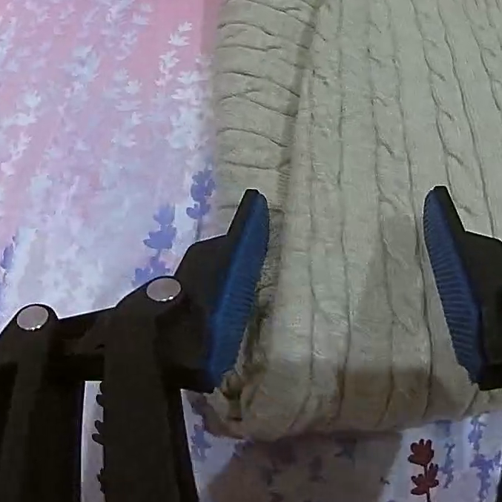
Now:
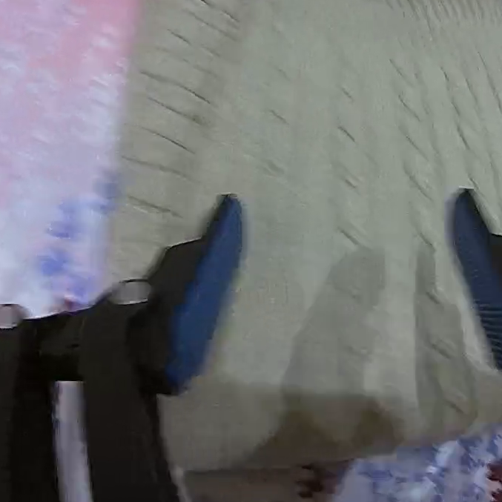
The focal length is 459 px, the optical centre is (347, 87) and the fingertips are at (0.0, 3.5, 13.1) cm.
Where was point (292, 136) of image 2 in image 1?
[387, 124]
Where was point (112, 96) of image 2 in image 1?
[197, 95]
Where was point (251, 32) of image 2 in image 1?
[339, 22]
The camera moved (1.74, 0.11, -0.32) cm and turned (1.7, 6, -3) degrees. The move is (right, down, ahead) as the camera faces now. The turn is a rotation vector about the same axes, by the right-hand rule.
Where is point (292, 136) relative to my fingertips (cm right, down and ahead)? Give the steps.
Match in image 1: (387, 124)
Lens distortion: small
With the camera's turn undone = (387, 124) rotated by (-1.7, -6, 3) degrees = (337, 138)
Shift in x = 337 - 292 = 45 px
Pixels from centre = 337 - 347 = -10 px
Depth = (focal length * move right - pixels from centre * move ahead) / shift = (459 * 1.74 - (-10) * (-0.32)) / 45 = (798.66 - 3.2) / 45 = 795.46 / 45 = 17.7 cm
Right of the camera = (x - centre x) * depth / focal length = (292 - 347) * 17.7 / 459 = -2.1 cm
Down from the camera = (y - centre y) * depth / focal length = (136 - 87) * 17.7 / 459 = 1.9 cm
From the fingertips = (right, down, depth) - fingertips = (-2.1, 1.9, 17.7) - (0.0, 3.5, 13.1) = (-2.1, -1.6, 4.6) cm
Between the fingers? no
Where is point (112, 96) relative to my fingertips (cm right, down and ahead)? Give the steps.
Match in image 1: (197, 95)
Lens distortion: too large to triangulate
Depth ~ 16.2 cm
Right of the camera ~ -9.2 cm
Down from the camera ~ 0.3 cm
From the fingertips = (right, down, depth) - fingertips = (-9.2, 0.3, 16.2) - (0.0, 3.5, 13.1) = (-9.2, -3.2, 3.1) cm
Between the fingers? no
